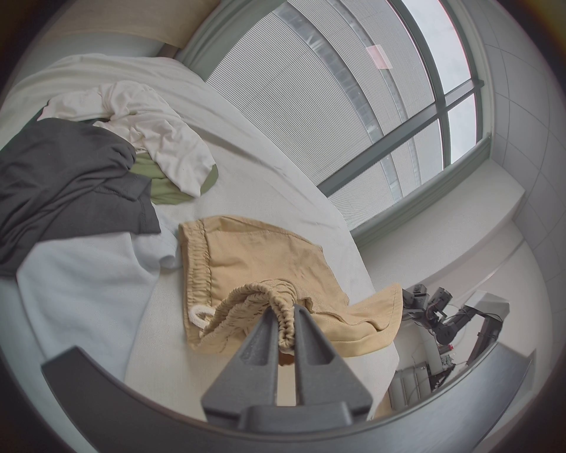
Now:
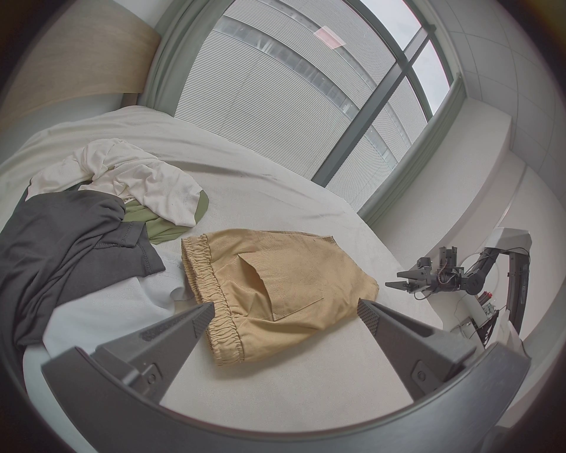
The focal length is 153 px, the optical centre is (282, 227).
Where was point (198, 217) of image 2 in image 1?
[204, 190]
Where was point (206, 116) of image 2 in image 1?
[237, 92]
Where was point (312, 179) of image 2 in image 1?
[318, 185]
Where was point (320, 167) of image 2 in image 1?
[329, 177]
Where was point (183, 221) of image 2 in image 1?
[189, 189]
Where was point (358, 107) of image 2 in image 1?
[383, 132]
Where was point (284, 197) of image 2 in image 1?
[289, 196]
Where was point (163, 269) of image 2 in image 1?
[158, 232]
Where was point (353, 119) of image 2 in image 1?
[374, 142]
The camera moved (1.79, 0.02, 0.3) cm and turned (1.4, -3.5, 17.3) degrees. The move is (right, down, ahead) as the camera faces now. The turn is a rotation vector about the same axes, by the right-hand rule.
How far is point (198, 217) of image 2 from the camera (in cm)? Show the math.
In image 1: (204, 190)
Lens distortion: too large to triangulate
Depth ≈ 27.5 cm
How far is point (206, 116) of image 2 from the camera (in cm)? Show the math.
In image 1: (237, 92)
Lens distortion: too large to triangulate
Depth ≈ 85.0 cm
